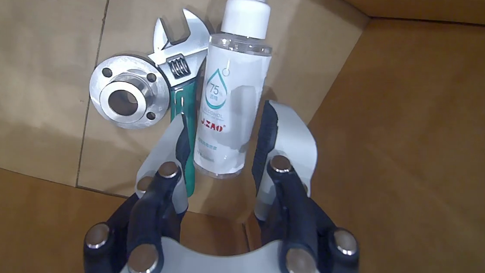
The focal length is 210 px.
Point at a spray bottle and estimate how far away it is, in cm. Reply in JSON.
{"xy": [230, 89], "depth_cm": 12.2}
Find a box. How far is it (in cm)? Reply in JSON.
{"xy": [412, 93], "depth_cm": 10.7}
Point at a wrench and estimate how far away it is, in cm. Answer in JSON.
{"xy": [176, 66], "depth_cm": 14.6}
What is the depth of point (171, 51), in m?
0.141
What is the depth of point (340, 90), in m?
0.157
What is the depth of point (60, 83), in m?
0.147
